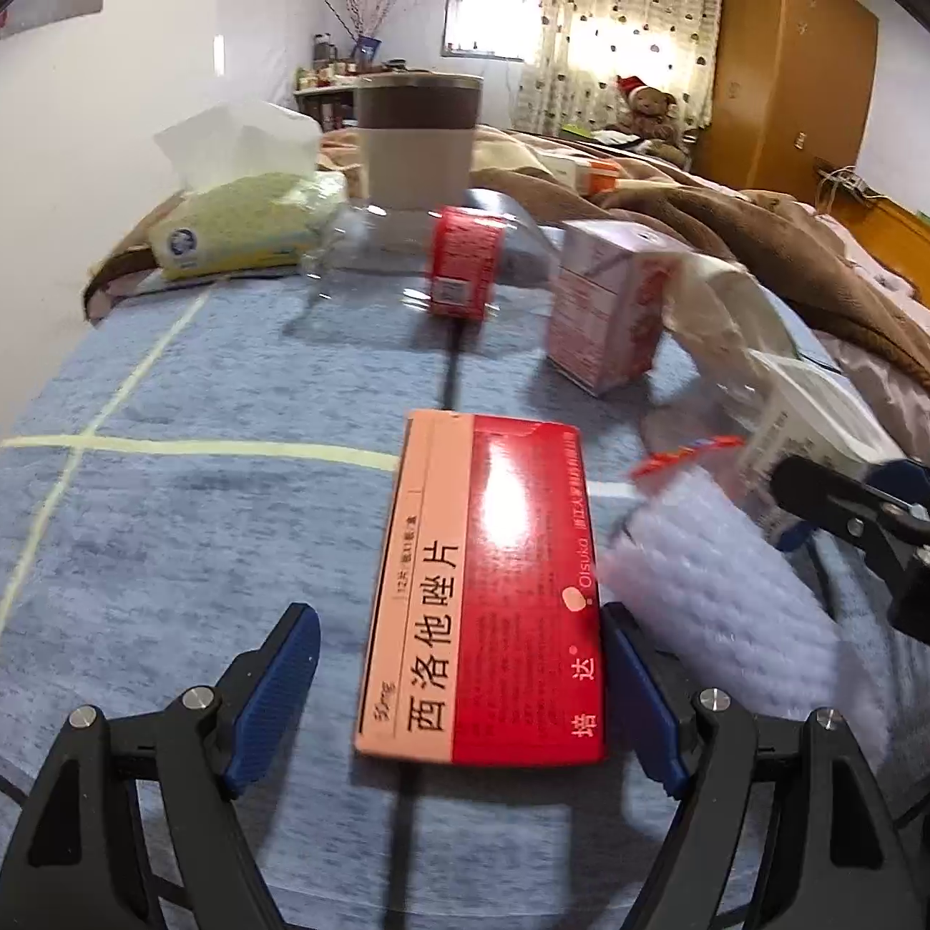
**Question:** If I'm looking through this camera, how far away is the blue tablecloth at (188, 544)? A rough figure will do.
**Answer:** The camera is 13 centimeters from the blue tablecloth at (188, 544).

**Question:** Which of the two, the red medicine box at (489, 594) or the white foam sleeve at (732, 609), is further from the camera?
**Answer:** The red medicine box sits farther back.

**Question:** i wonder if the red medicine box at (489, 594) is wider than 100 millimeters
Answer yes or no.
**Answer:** no

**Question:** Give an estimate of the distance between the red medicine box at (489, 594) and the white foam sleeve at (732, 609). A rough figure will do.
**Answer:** roughly 6 centimeters

